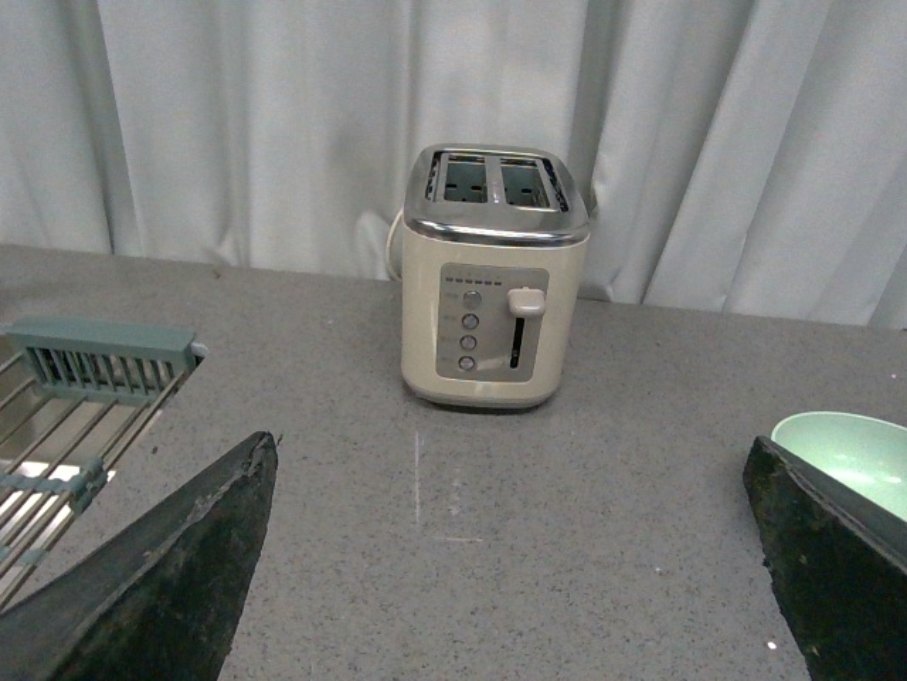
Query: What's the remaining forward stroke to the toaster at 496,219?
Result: 34.6 centimetres
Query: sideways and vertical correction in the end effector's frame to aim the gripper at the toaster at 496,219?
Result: 2.4 centimetres to the right and 6.4 centimetres down
